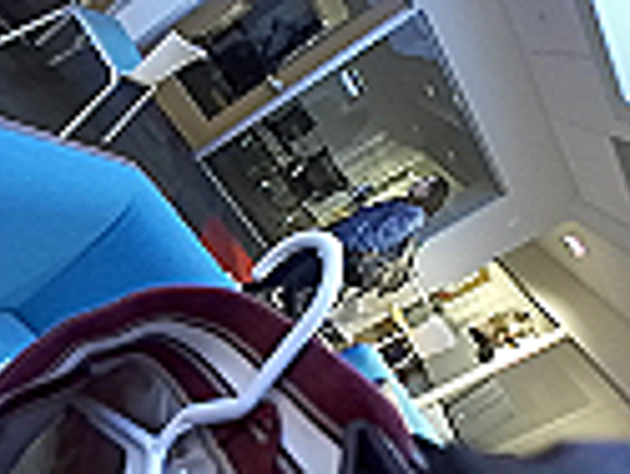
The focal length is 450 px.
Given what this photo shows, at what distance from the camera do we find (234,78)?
11.000 feet

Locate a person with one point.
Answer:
[385,234]

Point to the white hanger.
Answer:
(330, 274)

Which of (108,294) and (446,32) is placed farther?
(446,32)

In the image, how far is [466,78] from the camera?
3130 mm

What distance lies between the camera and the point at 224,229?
3.099 m

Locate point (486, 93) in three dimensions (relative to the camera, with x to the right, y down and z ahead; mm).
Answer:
(1171, -983, 3169)

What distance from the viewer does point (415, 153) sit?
355.5 centimetres

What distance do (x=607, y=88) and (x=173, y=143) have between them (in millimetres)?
2659

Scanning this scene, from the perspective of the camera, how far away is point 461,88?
10.370 ft

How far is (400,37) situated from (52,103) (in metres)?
2.278

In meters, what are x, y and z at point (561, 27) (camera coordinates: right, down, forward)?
(1.378, -1.169, 2.606)

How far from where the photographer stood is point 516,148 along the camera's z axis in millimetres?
3321

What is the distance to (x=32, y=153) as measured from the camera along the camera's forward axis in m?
0.580

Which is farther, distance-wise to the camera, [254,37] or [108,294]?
[254,37]

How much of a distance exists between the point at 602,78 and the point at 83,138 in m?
2.740

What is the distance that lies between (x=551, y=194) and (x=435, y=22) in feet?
5.028

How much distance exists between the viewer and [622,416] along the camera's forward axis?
3.537 metres

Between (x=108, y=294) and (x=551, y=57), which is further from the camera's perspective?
(x=551, y=57)
